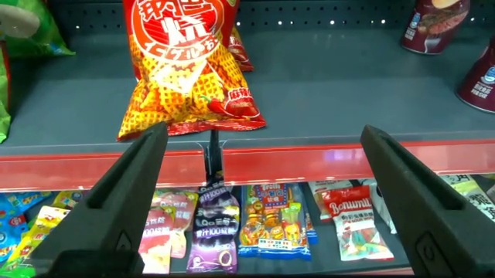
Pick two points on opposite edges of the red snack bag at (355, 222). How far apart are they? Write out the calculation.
Actual size ≈ 17.1 cm
Edge pixels: (345, 188), (367, 258)
Size in the image = √((367 − 345)² + (258 − 188)²) = 73 px
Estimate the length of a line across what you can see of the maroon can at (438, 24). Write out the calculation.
Actual size ≈ 6.5 cm
Edge pixels: (412, 14), (455, 31)
Size in the image = √((455 − 412)² + (31 − 14)²) = 46 px
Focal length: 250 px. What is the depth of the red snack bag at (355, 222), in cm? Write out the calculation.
Distance from the camera = focal length × actual size ÷ size in the image = 250 × 17.1 ÷ 73 = 58.6 cm
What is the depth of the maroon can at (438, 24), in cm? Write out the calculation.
Distance from the camera = focal length × actual size ÷ size in the image = 250 × 6.5 ÷ 46 = 35.3 cm
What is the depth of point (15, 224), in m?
0.580
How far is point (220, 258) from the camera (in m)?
0.560
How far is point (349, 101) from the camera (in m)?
0.326
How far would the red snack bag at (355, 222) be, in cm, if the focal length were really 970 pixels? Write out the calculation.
Distance from the camera = focal length × actual size ÷ size in the image = 970 × 17.1 ÷ 73 = 227.2 cm
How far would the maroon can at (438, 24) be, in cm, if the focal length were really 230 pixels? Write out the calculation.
Distance from the camera = focal length × actual size ÷ size in the image = 230 × 6.5 ÷ 46 = 32.5 cm
